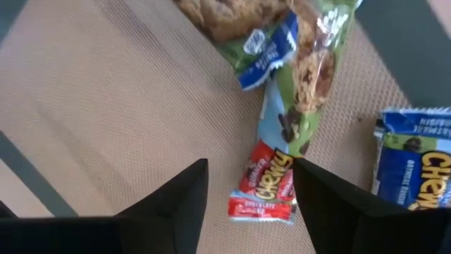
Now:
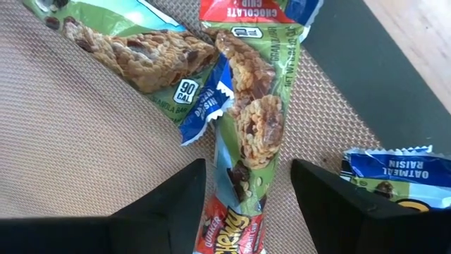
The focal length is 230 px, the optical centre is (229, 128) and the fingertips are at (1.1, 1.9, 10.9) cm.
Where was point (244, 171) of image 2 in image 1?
[295, 115]
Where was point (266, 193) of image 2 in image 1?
[309, 140]
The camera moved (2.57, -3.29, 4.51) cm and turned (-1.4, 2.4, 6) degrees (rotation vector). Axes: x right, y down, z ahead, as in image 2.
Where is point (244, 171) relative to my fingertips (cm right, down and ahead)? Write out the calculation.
In image 1: (295, 115)
Lens distortion: small
With the camera's turn undone = (295, 115) rotated by (1.4, -2.4, -6) degrees = (283, 103)
Shift in y = 103 - 171 = -68 px
Pixels from centre = 103 - 128 = -25 px
Depth = (focal length * move down - pixels from centre * move ahead) / shift = (230 * (-3.29) - (-25) * 4.51) / (-68) = (-756.7 - (-112.75)) / (-68) = -643.95 / (-68) = 9.5 cm
Right of the camera = (x - centre x) * depth / focal length = (244 - 229) * 9.5 / 230 = 0.6 cm
Down from the camera = (y - centre y) * depth / focal length = (171 - 128) * 9.5 / 230 = 1.8 cm
From the fingertips = (right, down, depth) - fingertips = (0.6, 1.8, 9.5) - (1.1, 1.9, 10.9) = (-0.5, -0.1, -1.4) cm
If I closed now, would that point be between the fingertips? yes
